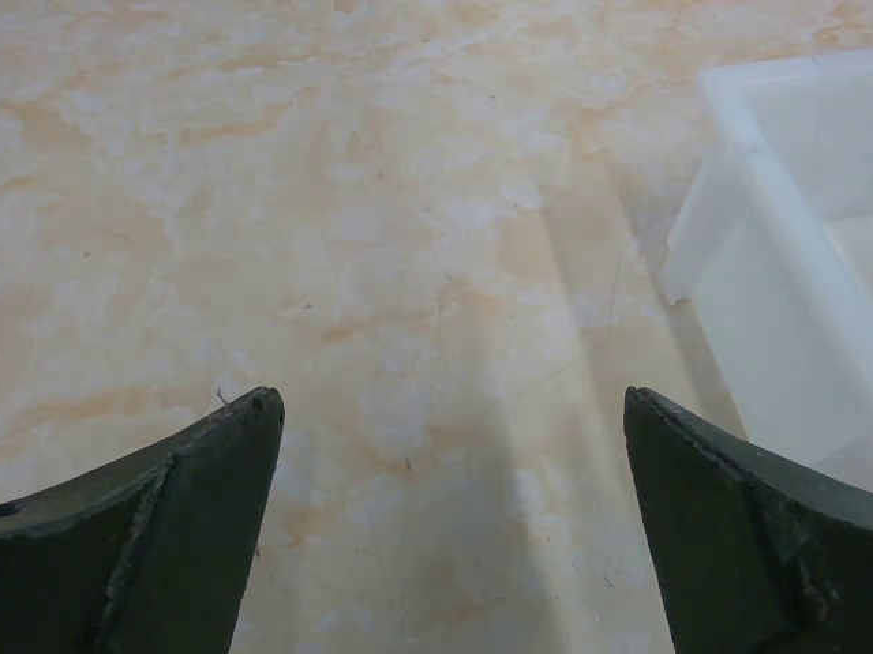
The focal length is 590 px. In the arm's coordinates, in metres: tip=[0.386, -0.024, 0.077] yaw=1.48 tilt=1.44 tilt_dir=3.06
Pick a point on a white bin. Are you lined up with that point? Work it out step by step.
White bin: at (864, 360)
Going straight down, the gripper lands at: (461, 479)
Error right in the picture ≈ 0.094 m
Error up in the picture ≈ 0.000 m
Picture right, in the arm's axes = (cos(yaw), sin(yaw)) = (cos(1.48), sin(1.48)) = (0.091, 0.996)
Picture up, in the arm's axes = (-sin(yaw), cos(yaw)) = (-0.996, 0.091)
Move = error right × picture right + error up × picture up = 0.094 × (0.091, 0.996) + 0.000 × (-0.996, 0.091) = (0.009, 0.094) m
New position = tip + move = (0.386, -0.024) + (0.009, 0.094) = (0.395, 0.070) m
Length of the move = √(0.009² + 0.094²) = 0.094 m
Lined up (within 0.02 m)? 0.094 ≥ 0.02, so no
